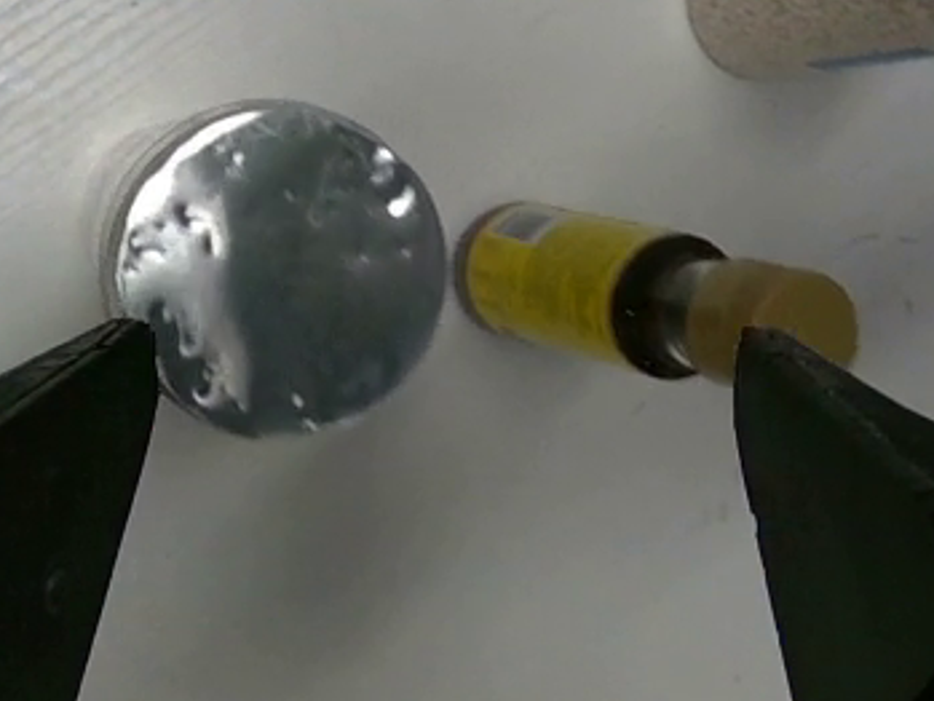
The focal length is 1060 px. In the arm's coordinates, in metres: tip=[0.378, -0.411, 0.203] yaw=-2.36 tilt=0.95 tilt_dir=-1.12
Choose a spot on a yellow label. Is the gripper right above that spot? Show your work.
Yellow label: pixel (547, 268)
Going straight down, the gripper lands at: (364, 321)
Error right in the image: about 0.078 m
Error up in the image: about 0.004 m
Image right, in the arm's axes = (cos(yaw), sin(yaw)) = (cos(-2.36), sin(-2.36)) = (-0.710, -0.704)
Image up, in the arm's axes = (-sin(yaw), cos(yaw)) = (0.704, -0.710)
Move = error right * image right + error up * image up = 0.078 * (-0.710, -0.704) + 0.004 * (0.704, -0.710) = (-0.053, -0.058) m
Goal = tip + move = (0.378, -0.411) + (-0.053, -0.058) = (0.325, -0.469) m
Distance to move = sqrt((-0.053)^2 + (-0.058)^2) = 0.079 m
Lined up (within 0.02 m)? 0.079 >= 0.02, so no
